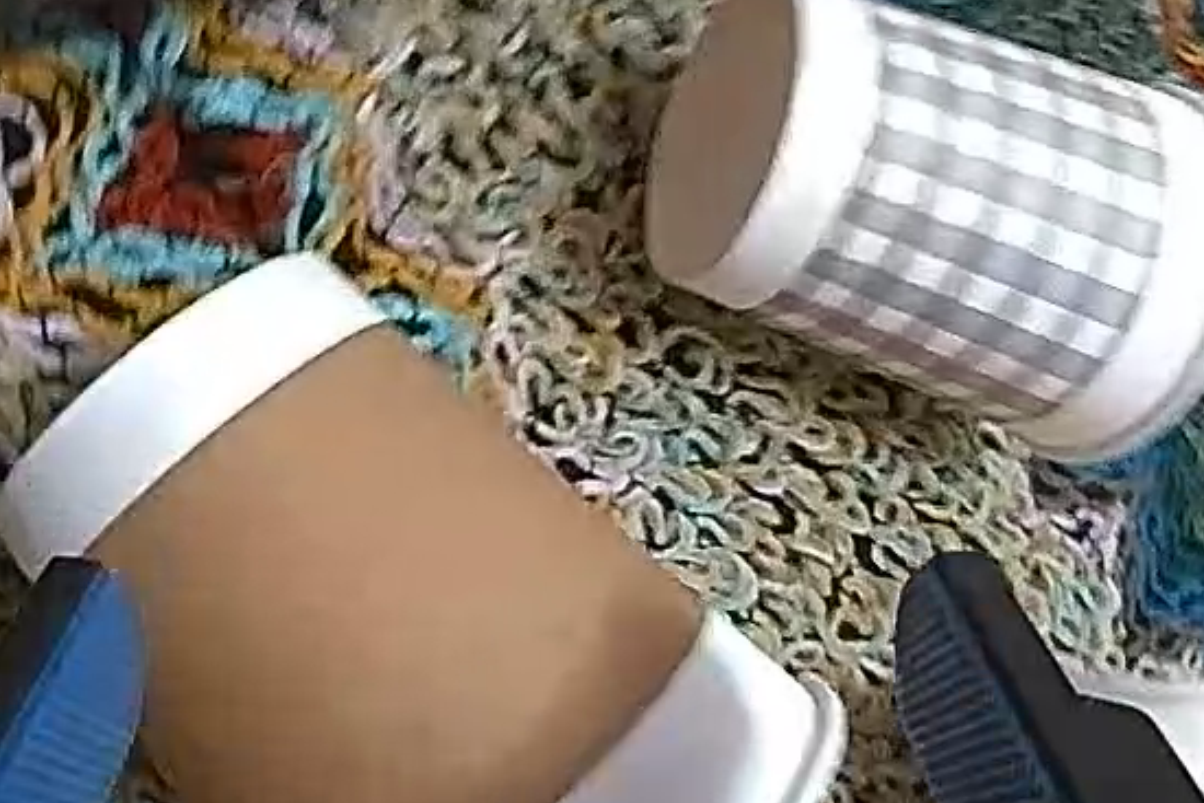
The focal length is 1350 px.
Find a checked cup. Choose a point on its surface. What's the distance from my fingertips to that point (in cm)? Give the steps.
Where the fingertips would meet: at (535, 593), depth ~ 12.9 cm
Checked cup: at (966, 235), depth ~ 19.6 cm
Ahead = object depth - fingertip depth = 19.6 - 12.9 = 6.7 cm
Right of the fingertips ~ 6.5 cm
Down from the fingertips ~ -3.4 cm
Straight-line distance = sqrt(ahead**2 + right**2 + down**2) = sqrt(6.7**2 + 6.5**2 + (-3.4)**2) = 9.9 cm
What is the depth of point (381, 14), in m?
0.227
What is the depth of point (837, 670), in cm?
22.1
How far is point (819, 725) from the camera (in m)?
0.137
